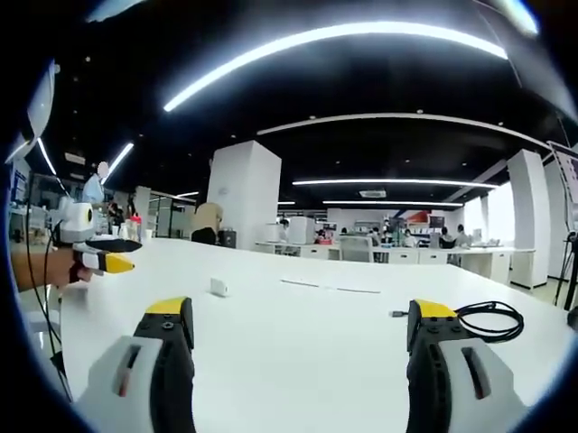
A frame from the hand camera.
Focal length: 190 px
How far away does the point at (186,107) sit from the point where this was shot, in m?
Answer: 2.237
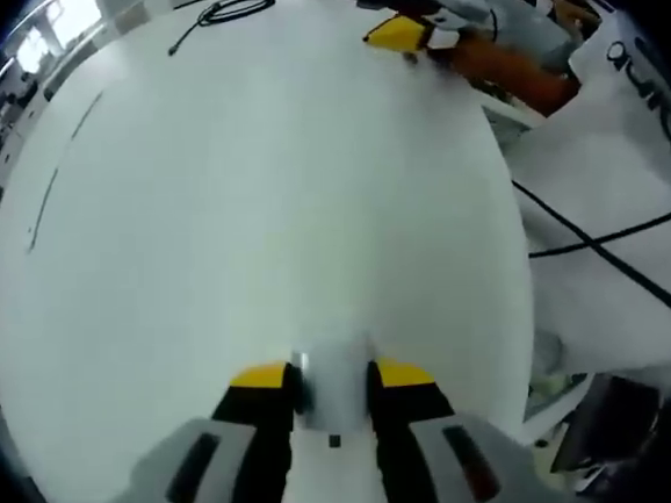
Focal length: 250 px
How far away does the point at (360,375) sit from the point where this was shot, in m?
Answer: 0.093
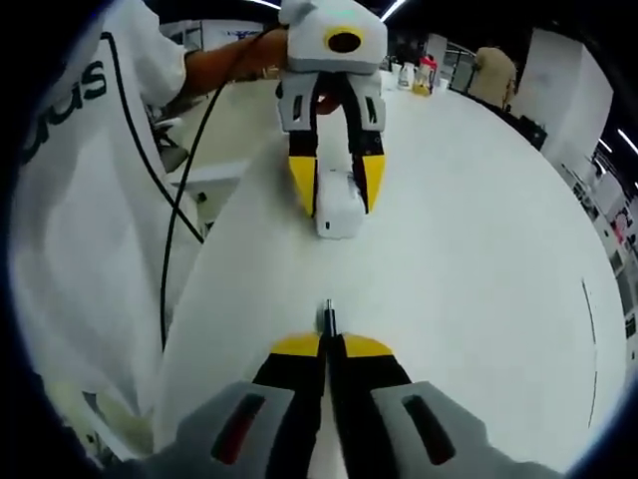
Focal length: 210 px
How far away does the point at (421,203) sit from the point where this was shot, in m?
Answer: 0.214
